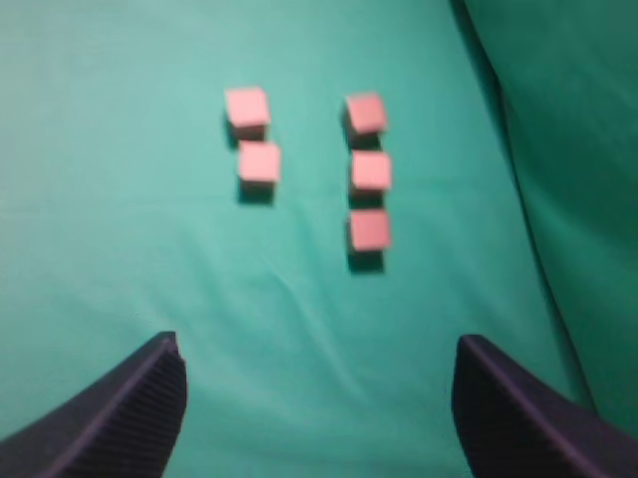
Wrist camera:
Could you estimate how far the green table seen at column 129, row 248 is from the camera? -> 394 millimetres.
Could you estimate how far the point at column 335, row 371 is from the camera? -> 389 millimetres.
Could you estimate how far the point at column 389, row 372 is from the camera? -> 395 millimetres.
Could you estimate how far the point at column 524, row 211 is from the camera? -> 452 millimetres.
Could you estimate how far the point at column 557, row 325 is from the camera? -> 425 millimetres.
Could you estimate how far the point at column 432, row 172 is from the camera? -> 450 millimetres.
